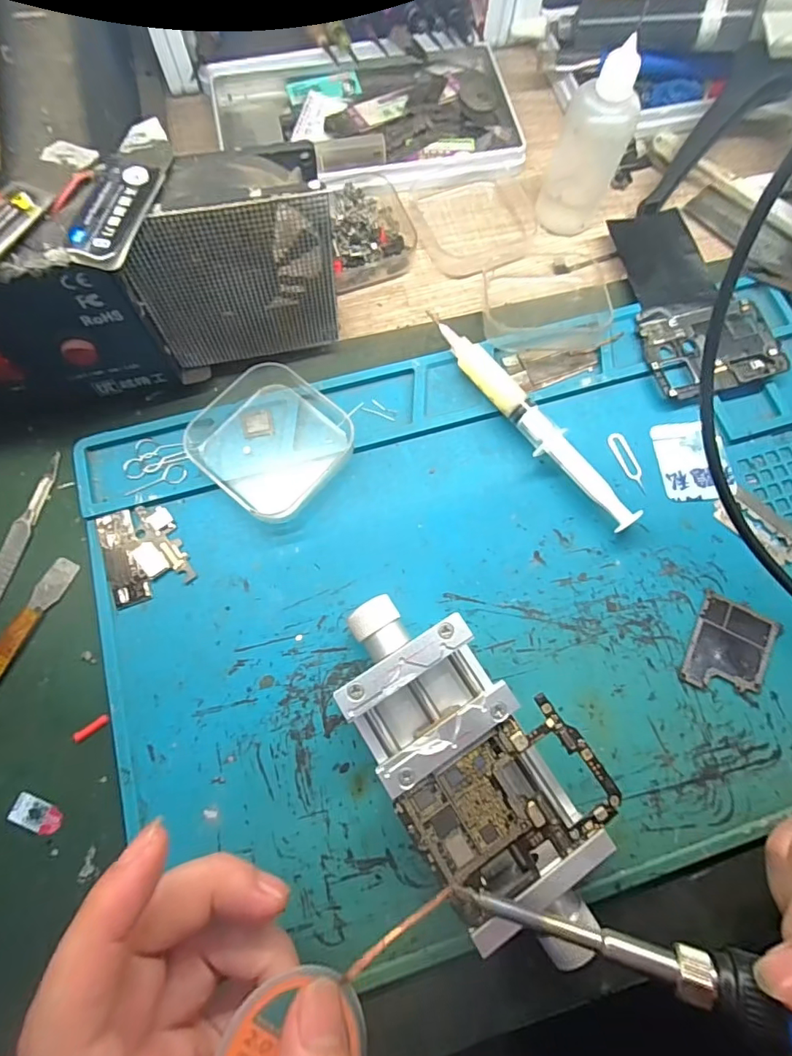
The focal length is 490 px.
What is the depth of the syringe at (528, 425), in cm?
24.0
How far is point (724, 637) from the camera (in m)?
0.216
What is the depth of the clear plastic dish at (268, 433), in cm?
23.6
